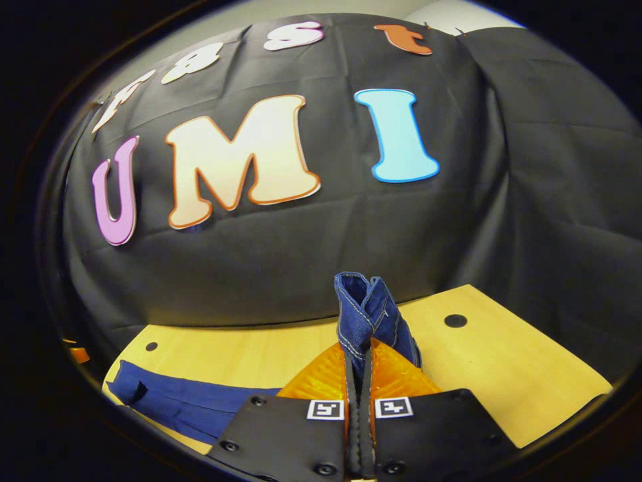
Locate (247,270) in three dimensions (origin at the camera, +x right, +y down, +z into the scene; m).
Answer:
(-0.161, 0.070, 0.437)

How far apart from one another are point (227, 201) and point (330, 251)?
236 mm

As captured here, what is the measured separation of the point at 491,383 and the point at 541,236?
459mm

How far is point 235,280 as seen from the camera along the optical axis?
0.445m

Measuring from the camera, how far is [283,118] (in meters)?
0.336

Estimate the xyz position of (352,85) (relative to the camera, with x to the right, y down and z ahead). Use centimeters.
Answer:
(4.3, -35.9, 32.1)

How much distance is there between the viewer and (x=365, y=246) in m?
0.436

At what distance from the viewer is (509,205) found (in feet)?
1.407

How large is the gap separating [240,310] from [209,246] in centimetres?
19.5

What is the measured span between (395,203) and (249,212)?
11.51 inches

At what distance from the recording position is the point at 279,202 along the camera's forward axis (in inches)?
15.39

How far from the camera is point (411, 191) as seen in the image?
406 mm

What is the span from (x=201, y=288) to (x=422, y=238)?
1.786ft

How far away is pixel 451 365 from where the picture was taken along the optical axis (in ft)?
0.908

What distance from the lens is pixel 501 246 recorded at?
475 millimetres

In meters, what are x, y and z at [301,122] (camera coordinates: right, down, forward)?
(-0.046, -0.248, 0.342)

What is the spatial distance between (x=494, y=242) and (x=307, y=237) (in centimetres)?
53.0

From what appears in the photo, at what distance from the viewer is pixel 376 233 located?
1.407 ft
